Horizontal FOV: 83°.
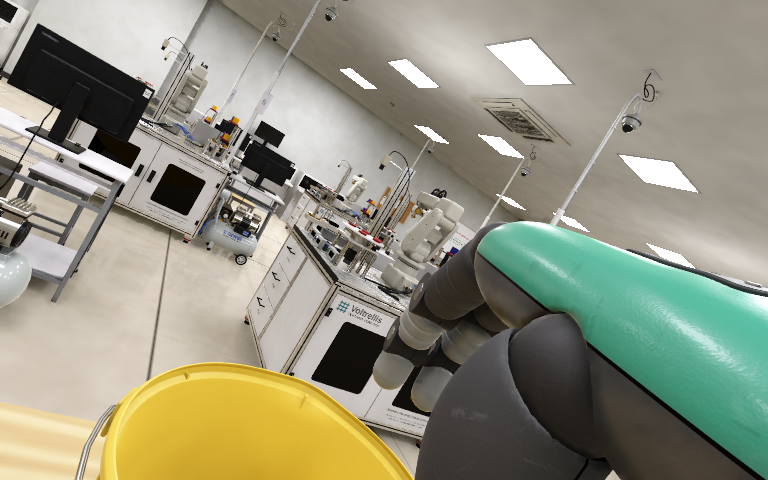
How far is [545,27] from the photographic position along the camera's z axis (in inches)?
122.54

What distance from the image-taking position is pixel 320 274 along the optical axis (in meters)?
2.543

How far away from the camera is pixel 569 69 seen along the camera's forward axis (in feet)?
11.342

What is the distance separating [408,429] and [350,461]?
2613 millimetres

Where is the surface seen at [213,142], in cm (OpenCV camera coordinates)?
(-167.3, -95.7, 426.6)

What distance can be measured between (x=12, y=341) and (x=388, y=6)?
394.1cm

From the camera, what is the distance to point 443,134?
310.21 inches

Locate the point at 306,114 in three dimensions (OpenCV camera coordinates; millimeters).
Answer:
(-1618, -2620, 9075)

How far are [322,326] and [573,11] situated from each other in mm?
2514

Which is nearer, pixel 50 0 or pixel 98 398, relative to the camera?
pixel 98 398

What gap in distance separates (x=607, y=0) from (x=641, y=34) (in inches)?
12.50

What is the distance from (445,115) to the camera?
21.831 ft

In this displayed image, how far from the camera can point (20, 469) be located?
19.92 inches

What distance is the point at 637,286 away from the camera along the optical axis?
0.085 metres

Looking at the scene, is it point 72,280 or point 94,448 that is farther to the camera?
point 72,280

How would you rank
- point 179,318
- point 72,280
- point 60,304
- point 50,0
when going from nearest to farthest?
point 60,304
point 72,280
point 179,318
point 50,0

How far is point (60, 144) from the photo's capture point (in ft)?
6.896

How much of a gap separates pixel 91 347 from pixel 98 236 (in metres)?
1.538

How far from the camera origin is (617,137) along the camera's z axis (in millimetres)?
4102

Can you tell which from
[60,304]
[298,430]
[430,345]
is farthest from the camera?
[60,304]

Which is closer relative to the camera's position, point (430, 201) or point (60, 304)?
point (60, 304)

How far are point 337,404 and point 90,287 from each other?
8.867 ft

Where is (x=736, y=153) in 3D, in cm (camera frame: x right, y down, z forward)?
(263.7, -64.7, 325.1)
